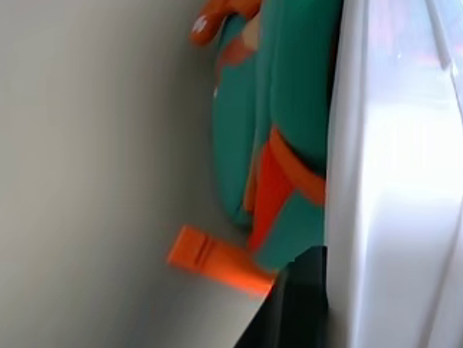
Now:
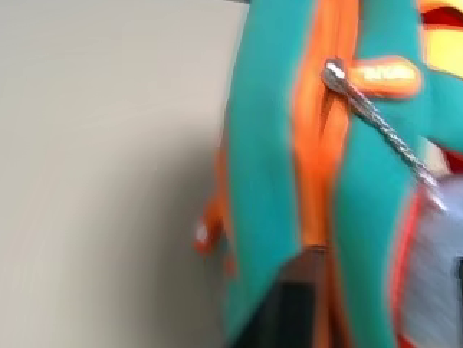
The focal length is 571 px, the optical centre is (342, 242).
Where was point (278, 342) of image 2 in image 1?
on the gripper
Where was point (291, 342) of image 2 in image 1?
on the gripper
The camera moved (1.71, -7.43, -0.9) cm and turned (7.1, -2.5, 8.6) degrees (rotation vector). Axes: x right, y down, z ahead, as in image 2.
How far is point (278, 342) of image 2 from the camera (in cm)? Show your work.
In image 1: it moves with the camera, so can't triangulate
Estimated depth ≈ 9.3 cm
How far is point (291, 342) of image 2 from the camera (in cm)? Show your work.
In image 1: it moves with the camera, so can't triangulate
Estimated depth ≈ 9.3 cm
